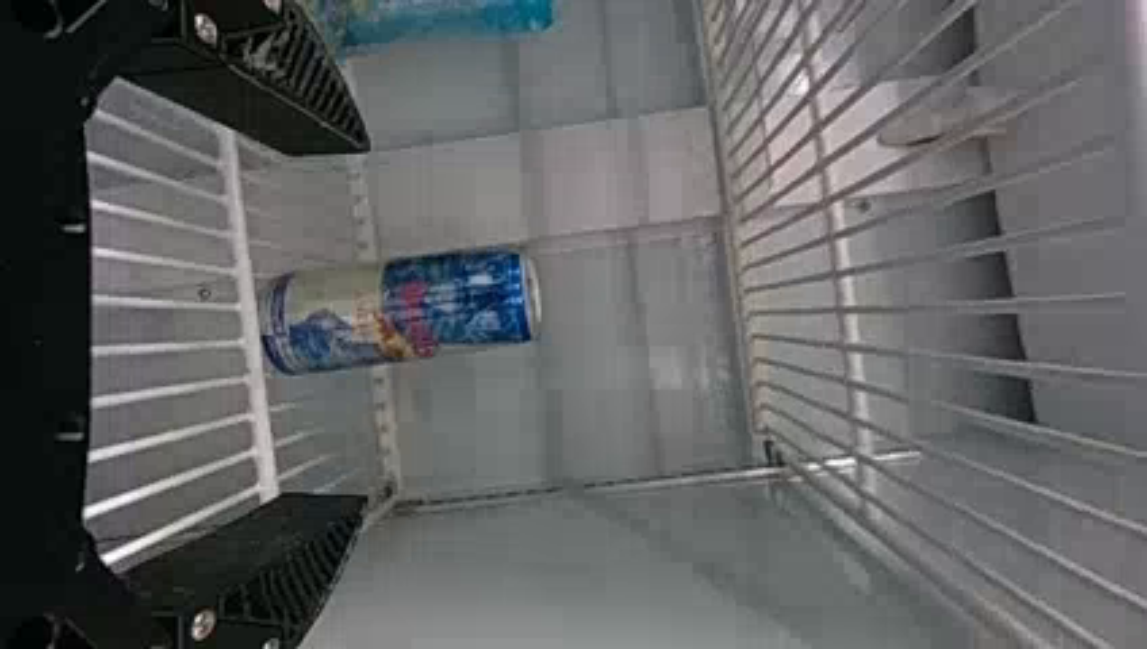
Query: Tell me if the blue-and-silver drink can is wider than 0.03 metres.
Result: yes
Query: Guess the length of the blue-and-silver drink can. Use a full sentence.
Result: The estimated length of the blue-and-silver drink can is 0.134 metres.
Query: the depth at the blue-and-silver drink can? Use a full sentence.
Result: Along the camera's viewing axis, the blue-and-silver drink can is 0.277 metres out.
